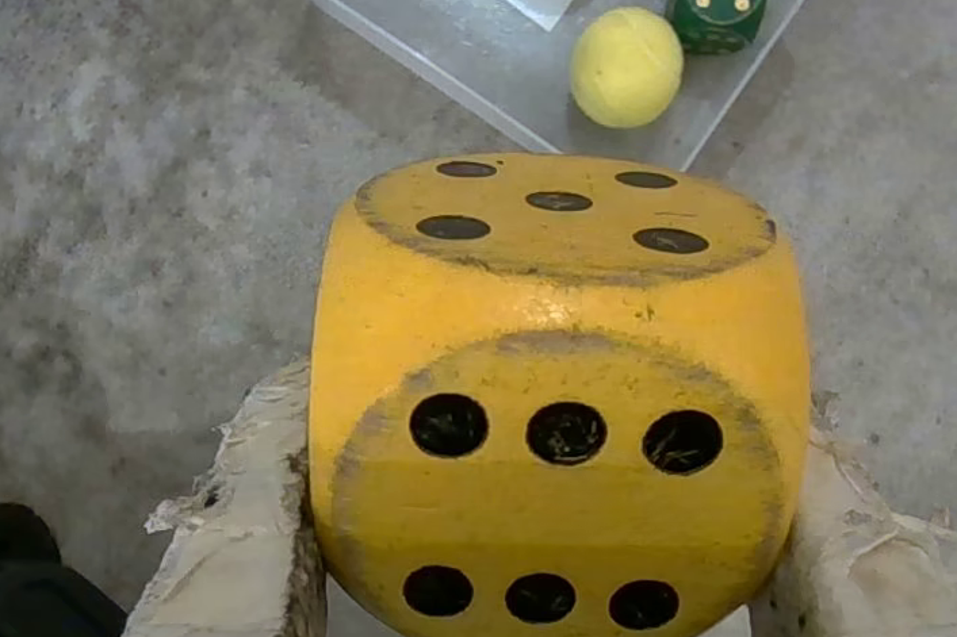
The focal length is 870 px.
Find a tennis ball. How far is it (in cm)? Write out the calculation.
Position in the image: (630, 61)
Opposite edges: (627, 7), (627, 127)
Apparent span = 127 - 7 = 120 px
True span ≈ 6.5 cm
Depth = focal length * true span / apparent span = 870 * 6.5 / 120 = 47.1 cm
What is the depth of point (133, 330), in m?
0.573
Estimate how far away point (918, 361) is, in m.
0.553
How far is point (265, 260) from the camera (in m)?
0.565
